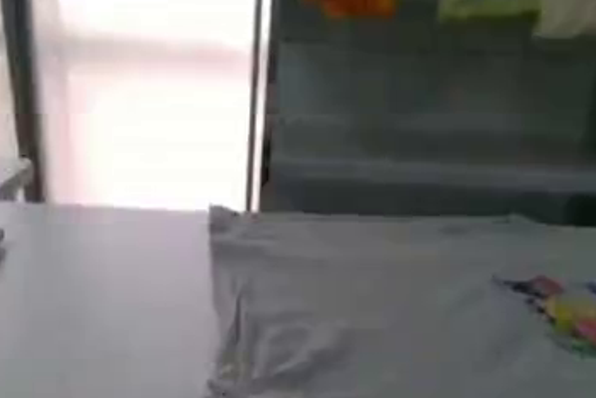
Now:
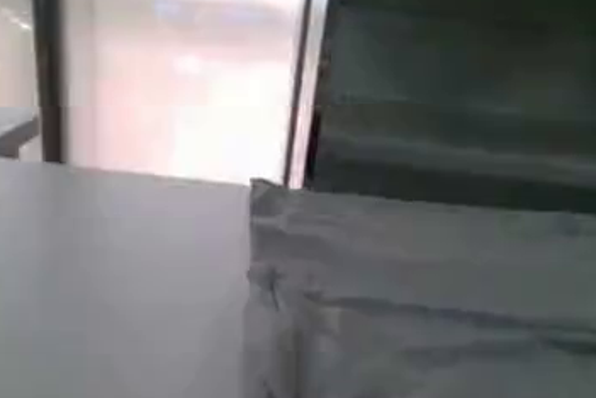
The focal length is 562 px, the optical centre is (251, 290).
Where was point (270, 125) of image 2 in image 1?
[232, 150]
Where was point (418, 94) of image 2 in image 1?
[360, 116]
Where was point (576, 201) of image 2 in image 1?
[508, 202]
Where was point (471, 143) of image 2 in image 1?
[404, 159]
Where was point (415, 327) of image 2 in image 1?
[322, 305]
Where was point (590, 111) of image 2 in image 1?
[512, 122]
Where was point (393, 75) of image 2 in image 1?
[336, 101]
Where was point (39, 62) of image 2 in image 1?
[15, 105]
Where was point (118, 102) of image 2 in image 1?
[90, 138]
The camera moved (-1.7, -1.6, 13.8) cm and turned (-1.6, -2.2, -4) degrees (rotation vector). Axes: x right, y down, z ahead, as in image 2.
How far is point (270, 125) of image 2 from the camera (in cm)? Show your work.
In image 1: (232, 150)
Lens distortion: small
Corrected for the turn = (232, 150) rotated by (1.6, 2.2, 4) degrees = (264, 133)
Parallax in y = 133 − 125 = 8 px, too small to triangulate
Estimated depth ≈ 155.9 cm
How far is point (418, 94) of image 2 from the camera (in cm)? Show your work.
In image 1: (360, 116)
Lens distortion: small
Corrected for the turn = (360, 116) rotated by (1.6, 2.2, 4) degrees = (396, 106)
Parallax in x = 396 − 418 = -22 px
Pixels from centre = 396 − 251 = 145 px
Depth = (focal length × move right − pixels from centre × move ahead) ÷ parallax = (562 × (-1.7) − 145 × 13.8) ÷ (-22) = (-955.4 − 2001) ÷ (-22) = -2956.4 ÷ (-22) = 134.4 cm
